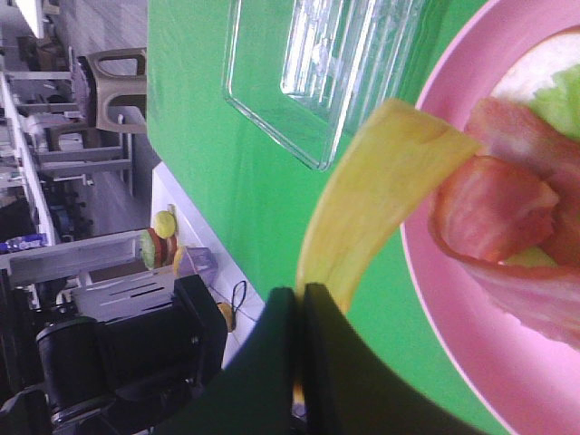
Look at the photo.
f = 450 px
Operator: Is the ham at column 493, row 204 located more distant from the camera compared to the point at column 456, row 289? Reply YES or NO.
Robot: NO
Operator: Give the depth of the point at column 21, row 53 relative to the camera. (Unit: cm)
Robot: About 385 centimeters from the camera.
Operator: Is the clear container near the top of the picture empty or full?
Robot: The clear container looks empty.
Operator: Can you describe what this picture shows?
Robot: A dark gripper reaches over a green surface with a pale yellow strip at its tip, beside a pink plate of food-like pieces and a clear container, with a cluttered room in the background.
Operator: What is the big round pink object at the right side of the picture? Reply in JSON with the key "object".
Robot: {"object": "plate"}
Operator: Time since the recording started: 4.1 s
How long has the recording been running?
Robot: The recording has been running for 4.1 s.
